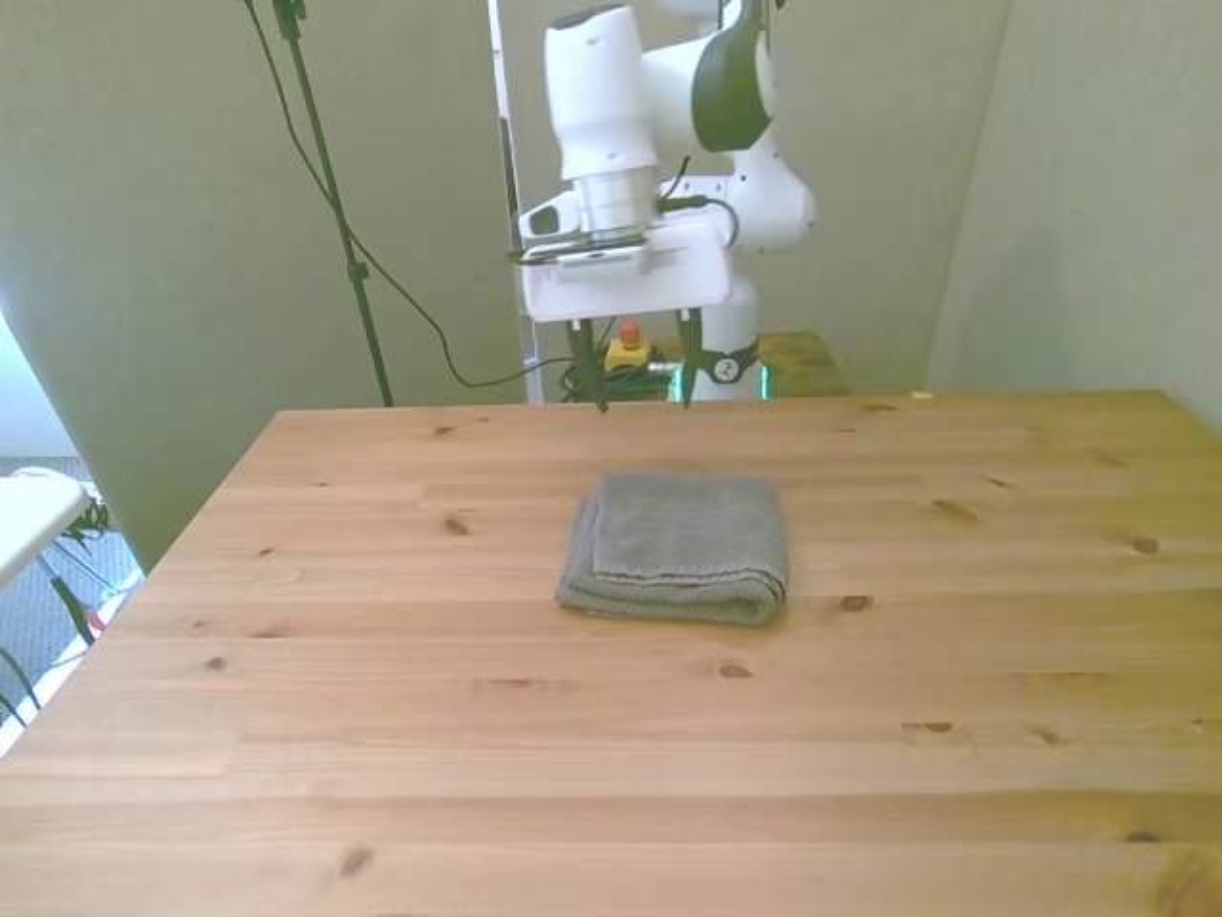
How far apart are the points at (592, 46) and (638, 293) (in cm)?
20.2
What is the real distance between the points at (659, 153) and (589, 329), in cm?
17.6
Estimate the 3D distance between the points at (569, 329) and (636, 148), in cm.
17.8
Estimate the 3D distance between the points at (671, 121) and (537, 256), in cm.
16.9
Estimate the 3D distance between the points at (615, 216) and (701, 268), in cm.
8.7
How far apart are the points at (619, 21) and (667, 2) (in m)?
0.249
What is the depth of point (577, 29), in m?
0.604
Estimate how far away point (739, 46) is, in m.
0.641
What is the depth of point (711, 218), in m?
0.659
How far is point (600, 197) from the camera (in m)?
0.644
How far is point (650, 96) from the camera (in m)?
0.673
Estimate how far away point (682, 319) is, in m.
0.695
